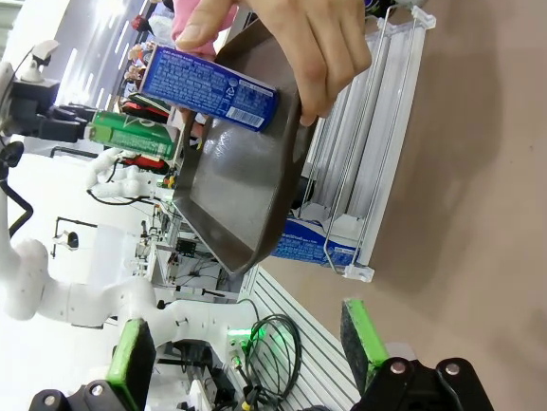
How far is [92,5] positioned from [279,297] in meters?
5.330

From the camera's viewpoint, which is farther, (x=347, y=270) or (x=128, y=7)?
(x=128, y=7)

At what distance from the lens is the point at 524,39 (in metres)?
0.270

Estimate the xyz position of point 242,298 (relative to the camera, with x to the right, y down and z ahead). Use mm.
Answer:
(-101, 299, 1081)

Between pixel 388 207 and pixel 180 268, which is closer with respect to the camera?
pixel 388 207

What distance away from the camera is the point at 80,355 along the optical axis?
312.7 cm

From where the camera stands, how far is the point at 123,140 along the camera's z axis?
0.459 meters

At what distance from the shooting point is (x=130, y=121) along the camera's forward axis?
0.463m

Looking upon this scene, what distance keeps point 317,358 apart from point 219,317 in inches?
13.06

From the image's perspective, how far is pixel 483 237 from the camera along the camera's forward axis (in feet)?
0.962

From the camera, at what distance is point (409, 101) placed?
41.9 centimetres

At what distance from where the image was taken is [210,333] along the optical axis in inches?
35.41

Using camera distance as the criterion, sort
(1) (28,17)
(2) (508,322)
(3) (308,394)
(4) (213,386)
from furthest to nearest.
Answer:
1. (1) (28,17)
2. (4) (213,386)
3. (3) (308,394)
4. (2) (508,322)

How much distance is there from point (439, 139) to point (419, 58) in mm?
131

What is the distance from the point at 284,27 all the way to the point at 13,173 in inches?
184.31

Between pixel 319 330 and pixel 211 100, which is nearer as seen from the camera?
pixel 211 100

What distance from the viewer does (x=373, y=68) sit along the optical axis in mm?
501

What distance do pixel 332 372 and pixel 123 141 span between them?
0.580 metres

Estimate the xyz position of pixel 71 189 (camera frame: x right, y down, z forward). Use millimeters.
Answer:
(-2601, -236, 3924)

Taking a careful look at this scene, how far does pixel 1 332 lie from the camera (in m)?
2.817

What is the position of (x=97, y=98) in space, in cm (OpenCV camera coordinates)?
(-321.7, -200.0, 555.4)

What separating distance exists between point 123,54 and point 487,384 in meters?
6.971

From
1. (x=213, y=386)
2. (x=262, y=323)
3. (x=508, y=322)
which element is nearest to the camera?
(x=508, y=322)
